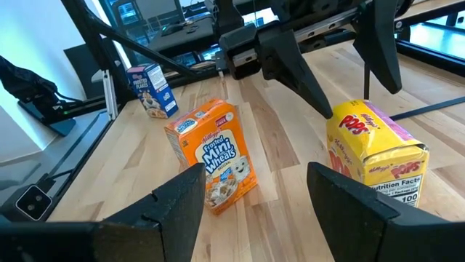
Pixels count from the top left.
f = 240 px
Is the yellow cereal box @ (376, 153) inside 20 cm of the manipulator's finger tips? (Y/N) Y
